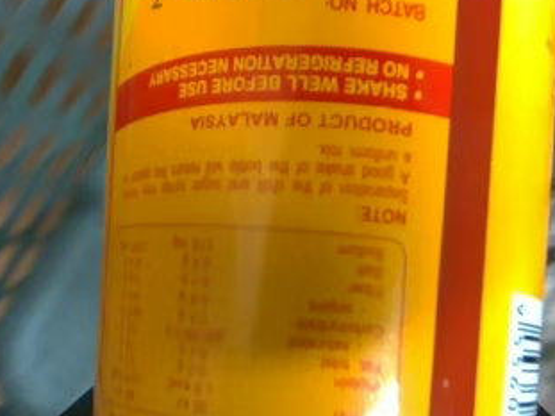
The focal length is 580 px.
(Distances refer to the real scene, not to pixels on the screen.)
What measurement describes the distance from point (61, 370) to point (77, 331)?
1.07 inches

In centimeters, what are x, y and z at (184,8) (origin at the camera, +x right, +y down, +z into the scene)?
(-1.0, -2.1, 5.9)

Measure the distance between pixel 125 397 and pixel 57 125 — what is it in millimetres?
253

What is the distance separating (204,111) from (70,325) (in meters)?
0.349

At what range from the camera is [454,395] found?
0.056 meters

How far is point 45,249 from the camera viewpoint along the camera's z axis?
0.364m

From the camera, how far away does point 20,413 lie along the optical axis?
371 mm

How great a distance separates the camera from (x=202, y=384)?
0.057m

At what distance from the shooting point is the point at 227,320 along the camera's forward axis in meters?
0.056

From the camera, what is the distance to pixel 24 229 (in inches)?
12.95

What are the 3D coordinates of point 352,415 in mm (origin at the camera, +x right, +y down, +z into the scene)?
(7, 19, 55)

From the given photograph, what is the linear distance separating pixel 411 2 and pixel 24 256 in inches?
13.24

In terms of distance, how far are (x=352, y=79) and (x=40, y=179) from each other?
0.286 metres

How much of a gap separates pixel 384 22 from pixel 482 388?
0.037 m

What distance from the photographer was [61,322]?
0.375m

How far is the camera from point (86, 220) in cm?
36.9

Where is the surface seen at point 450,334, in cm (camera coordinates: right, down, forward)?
(1.7, 1.2, 5.7)

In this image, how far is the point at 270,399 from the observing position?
0.055 meters
